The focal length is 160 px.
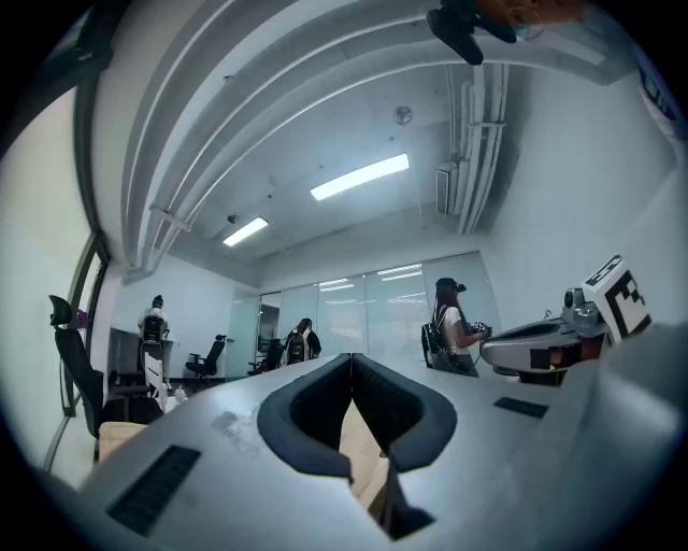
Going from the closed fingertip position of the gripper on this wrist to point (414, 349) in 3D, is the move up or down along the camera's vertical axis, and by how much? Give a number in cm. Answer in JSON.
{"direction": "down", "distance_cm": 107.1}

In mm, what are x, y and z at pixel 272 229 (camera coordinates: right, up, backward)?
(-1525, 924, -3096)

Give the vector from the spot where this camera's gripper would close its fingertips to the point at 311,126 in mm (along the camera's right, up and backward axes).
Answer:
(-415, 1742, -1335)

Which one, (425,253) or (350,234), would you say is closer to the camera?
(425,253)

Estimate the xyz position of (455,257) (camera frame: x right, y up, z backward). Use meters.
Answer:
(1.729, 0.273, -2.315)

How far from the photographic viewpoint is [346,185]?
1701 mm

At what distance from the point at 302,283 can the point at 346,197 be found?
6.552 ft

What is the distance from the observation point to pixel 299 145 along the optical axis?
165.0cm

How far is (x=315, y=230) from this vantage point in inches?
128.59

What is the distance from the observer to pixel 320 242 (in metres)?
3.547

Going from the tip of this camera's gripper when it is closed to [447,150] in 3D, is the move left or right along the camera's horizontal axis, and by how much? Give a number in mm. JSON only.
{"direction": "right", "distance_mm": 1349}

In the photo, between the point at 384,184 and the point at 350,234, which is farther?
the point at 350,234

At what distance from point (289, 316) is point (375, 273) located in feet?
6.753

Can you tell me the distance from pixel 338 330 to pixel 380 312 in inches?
32.80

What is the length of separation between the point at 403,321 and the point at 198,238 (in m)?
4.366

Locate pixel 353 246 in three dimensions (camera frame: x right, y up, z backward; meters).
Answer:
(0.120, 0.548, -3.158)

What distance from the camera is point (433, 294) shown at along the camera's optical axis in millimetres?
2326

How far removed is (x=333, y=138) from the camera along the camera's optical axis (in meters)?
1.609

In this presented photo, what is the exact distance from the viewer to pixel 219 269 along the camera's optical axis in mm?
3133

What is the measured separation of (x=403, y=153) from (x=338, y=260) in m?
2.228

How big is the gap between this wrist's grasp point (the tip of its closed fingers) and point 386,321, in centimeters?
261.6

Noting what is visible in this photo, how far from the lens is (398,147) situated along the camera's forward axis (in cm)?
172.8

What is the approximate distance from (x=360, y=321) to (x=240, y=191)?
290.8cm

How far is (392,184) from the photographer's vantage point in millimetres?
2273

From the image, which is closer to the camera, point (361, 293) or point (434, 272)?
point (434, 272)
